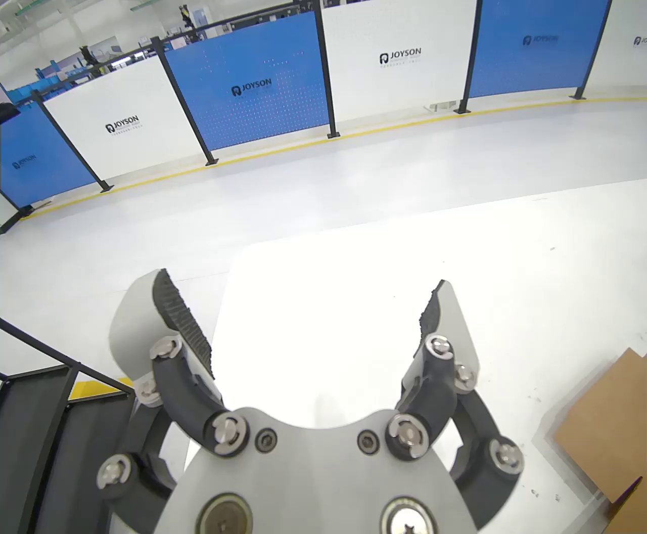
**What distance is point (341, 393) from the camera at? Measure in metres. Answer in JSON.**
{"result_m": 0.283}

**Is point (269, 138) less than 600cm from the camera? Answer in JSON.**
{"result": true}

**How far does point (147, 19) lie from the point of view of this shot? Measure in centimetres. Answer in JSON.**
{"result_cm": 280.8}

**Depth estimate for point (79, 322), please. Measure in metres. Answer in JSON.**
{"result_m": 1.433}

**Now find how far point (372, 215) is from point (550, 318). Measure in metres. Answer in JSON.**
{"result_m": 1.409}

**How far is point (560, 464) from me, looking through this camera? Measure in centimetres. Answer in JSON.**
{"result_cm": 20.4}

